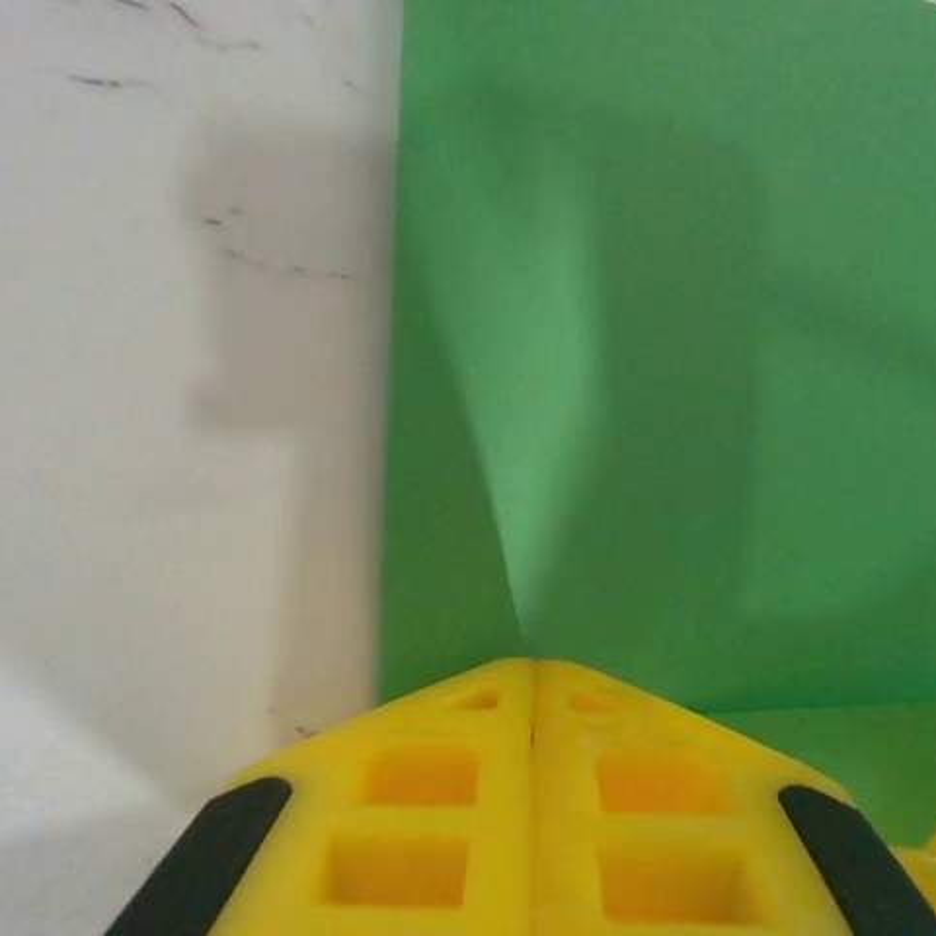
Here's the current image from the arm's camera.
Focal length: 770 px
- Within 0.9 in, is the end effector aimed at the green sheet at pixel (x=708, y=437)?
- No
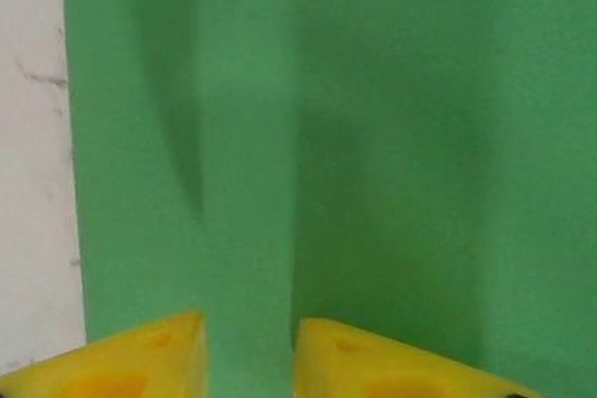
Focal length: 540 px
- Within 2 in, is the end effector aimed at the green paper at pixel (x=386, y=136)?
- Yes
